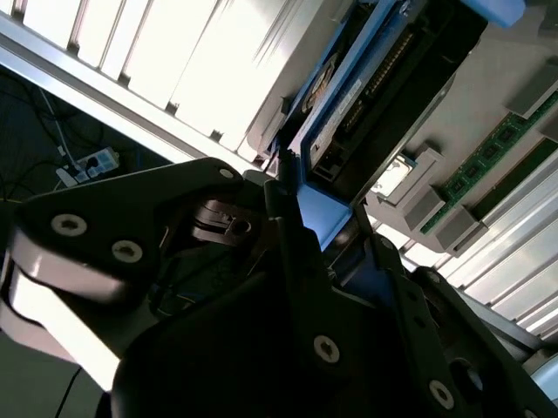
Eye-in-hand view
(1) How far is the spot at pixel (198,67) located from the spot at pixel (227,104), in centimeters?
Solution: 3.3 centimetres
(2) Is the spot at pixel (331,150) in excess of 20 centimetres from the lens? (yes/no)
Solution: no
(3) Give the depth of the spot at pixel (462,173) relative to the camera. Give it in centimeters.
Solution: 26.3 centimetres
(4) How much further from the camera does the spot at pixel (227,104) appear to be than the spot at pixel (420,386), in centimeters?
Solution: 19.5 centimetres
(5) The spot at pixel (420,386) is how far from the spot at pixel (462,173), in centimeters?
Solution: 23.5 centimetres
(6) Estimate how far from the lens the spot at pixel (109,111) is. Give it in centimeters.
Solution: 26.8 centimetres
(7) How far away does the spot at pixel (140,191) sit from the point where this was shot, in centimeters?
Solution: 8.6 centimetres
